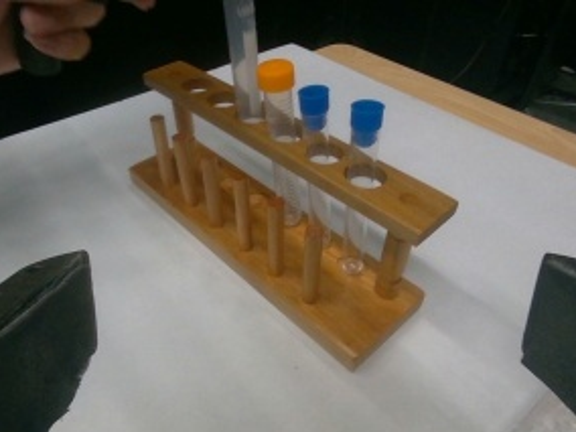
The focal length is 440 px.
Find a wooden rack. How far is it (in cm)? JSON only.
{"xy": [347, 309], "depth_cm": 25.9}
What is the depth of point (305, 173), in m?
0.244
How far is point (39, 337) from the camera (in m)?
0.069
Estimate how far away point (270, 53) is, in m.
0.567
